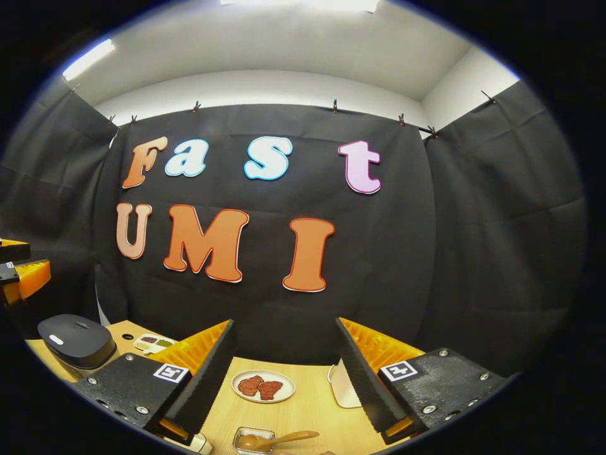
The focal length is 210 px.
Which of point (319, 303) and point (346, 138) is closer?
point (319, 303)

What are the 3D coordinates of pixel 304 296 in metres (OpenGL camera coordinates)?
(0.010, -0.297, -0.732)

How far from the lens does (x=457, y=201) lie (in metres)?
0.70

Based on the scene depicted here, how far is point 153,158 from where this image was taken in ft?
2.54

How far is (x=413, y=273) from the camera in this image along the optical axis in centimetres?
74.9

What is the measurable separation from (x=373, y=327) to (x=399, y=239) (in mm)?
422

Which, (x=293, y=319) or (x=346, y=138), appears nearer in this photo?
(x=293, y=319)

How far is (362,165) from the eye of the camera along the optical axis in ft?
2.70

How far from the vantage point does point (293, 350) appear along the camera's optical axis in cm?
69.3

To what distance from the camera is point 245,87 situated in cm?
104.4

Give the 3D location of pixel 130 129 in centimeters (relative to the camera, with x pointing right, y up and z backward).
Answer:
(-105.5, 71.9, -77.9)

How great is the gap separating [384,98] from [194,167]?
1.47 metres

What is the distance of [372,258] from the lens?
757 millimetres

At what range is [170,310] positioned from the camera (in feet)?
2.26

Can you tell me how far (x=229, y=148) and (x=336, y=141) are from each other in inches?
18.89

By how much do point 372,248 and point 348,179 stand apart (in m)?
0.33

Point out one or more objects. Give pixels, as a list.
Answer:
- small clear holder (249, 434)
- wooden spoon (295, 436)
- cooker (76, 341)
